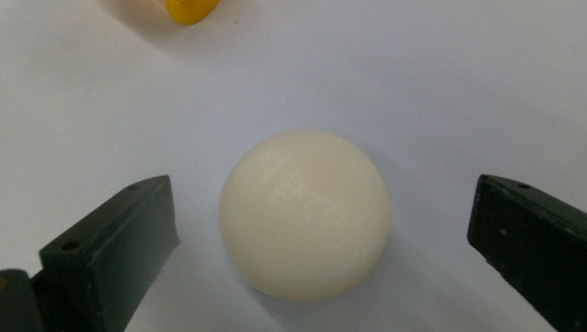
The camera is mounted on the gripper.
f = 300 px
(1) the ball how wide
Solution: 6.2 centimetres.
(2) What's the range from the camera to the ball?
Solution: 10.5 centimetres.
